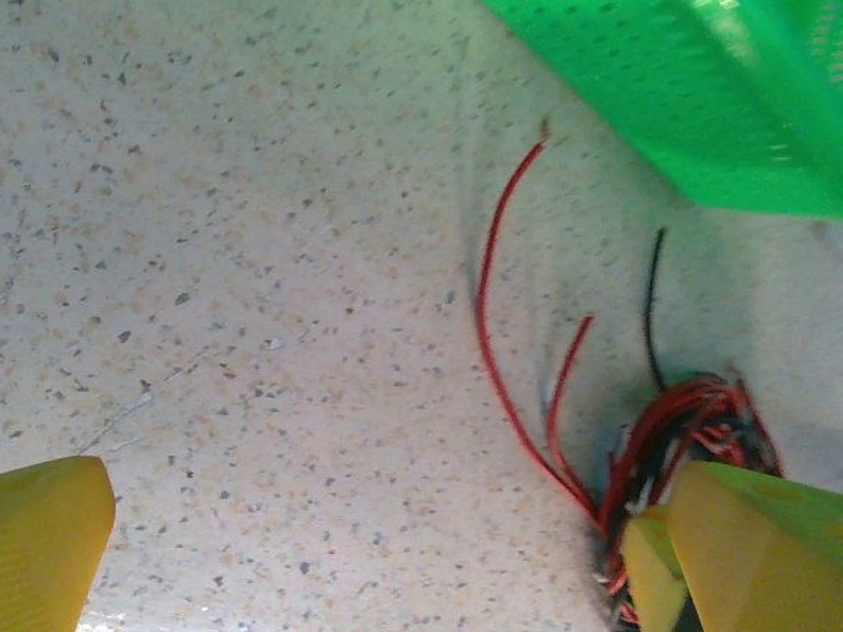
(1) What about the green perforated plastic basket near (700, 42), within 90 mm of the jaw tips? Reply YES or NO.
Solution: NO
